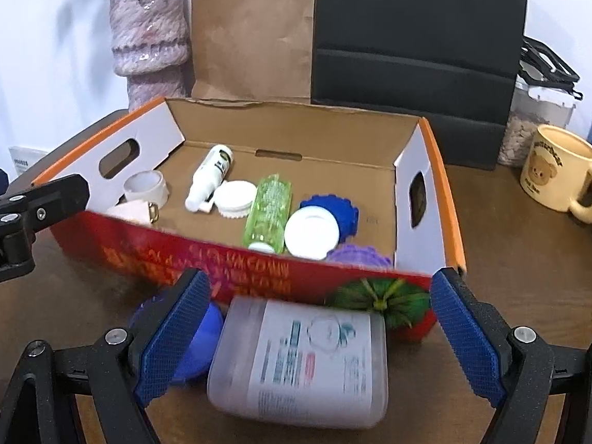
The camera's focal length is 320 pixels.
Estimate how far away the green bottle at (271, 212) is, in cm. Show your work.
True span ≈ 3.0 cm
Opposite edges: (251, 209), (288, 216)
Span in pixels = sqrt((288 - 251)^2 + (216 - 209)^2) = 38 px
Distance = focal length * true span / span in pixels = 320 * 3.0 / 38 = 25.3 cm
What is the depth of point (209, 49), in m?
0.431
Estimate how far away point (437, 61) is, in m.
0.335
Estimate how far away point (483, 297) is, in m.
0.210
